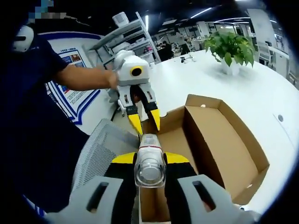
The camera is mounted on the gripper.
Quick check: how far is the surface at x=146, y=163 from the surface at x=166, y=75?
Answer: around 90.5 cm
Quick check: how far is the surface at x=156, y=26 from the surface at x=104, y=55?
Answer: around 421.5 cm
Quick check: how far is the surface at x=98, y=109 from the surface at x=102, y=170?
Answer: around 189.5 cm
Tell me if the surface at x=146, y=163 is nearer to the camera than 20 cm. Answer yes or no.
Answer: yes
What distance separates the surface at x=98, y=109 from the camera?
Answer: around 186.6 cm
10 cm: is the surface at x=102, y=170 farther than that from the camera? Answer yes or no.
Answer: yes
